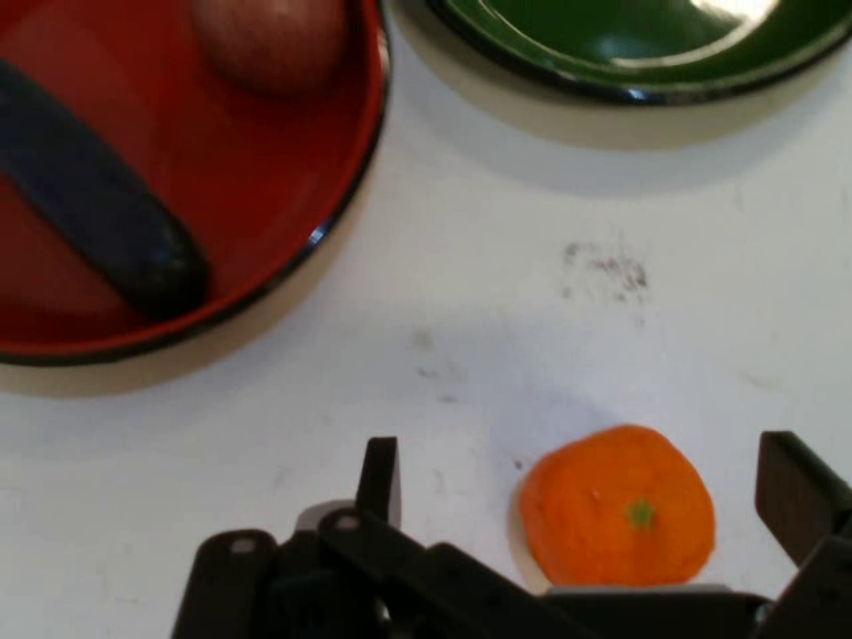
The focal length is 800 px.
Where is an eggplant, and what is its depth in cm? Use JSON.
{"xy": [100, 207], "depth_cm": 28.9}
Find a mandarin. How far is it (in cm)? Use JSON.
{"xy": [619, 509], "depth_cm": 25.2}
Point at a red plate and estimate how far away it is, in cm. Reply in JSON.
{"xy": [340, 212], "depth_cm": 29.5}
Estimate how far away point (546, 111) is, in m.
0.34
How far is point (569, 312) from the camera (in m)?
0.32
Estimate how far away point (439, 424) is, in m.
0.31
